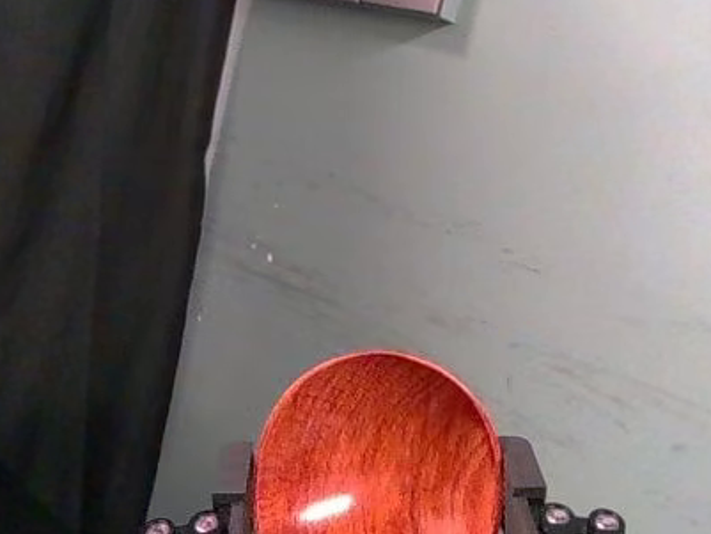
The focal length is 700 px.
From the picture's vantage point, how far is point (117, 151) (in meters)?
0.795

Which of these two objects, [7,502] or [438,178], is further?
[438,178]

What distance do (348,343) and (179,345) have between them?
0.831 ft

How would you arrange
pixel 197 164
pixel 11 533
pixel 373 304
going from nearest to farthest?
pixel 11 533 < pixel 373 304 < pixel 197 164

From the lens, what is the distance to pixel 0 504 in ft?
1.922

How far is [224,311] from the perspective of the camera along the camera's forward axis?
0.866 m

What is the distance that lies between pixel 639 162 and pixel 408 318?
26.8cm

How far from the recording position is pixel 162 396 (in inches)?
35.53

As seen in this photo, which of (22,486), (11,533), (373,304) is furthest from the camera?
(373,304)

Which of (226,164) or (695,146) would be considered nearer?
(695,146)

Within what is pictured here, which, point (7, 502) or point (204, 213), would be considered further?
point (204, 213)

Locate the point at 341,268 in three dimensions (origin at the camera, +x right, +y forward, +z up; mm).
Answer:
(-16, 764, -1)

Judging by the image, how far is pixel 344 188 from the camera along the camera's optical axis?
754 millimetres

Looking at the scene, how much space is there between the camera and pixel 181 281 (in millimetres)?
855

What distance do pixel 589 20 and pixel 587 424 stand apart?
13.97 inches

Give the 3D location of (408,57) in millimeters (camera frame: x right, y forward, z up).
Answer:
(54, 697, 213)

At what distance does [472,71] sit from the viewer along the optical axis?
662 millimetres

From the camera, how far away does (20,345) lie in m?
0.829

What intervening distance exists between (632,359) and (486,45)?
12.24 inches

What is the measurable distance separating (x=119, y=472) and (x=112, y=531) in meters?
0.094

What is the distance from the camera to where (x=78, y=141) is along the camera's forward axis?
0.771m

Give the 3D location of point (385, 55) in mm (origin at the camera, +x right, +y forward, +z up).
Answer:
(31, 711, 219)

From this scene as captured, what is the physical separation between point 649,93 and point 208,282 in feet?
1.802
